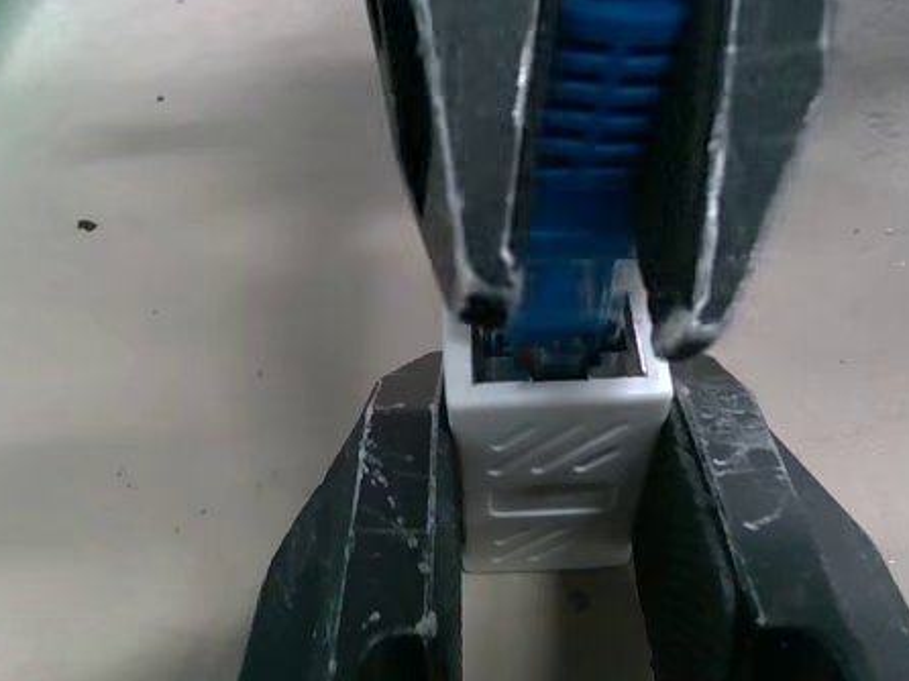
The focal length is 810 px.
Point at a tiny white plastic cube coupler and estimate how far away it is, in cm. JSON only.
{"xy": [553, 455], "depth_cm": 7.7}
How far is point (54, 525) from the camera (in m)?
0.10
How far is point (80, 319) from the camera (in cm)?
11.9
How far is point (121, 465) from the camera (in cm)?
10.0
